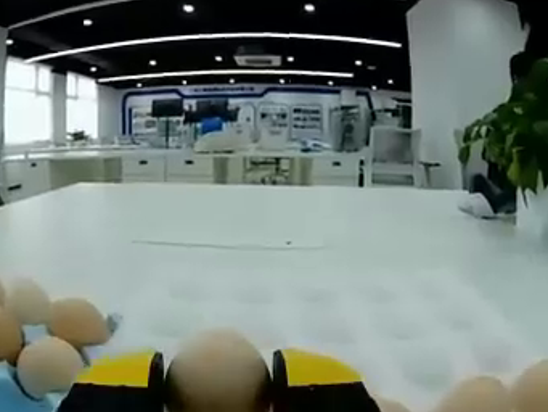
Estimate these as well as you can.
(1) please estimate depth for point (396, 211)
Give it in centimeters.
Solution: 74.7 cm
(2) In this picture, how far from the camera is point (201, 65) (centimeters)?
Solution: 521.7 cm
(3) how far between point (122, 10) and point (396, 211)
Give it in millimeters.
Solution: 4797 mm
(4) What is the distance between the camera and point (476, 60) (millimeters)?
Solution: 2754 mm
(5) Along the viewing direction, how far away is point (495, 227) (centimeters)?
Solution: 60.4 cm
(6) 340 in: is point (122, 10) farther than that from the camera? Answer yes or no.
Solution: no
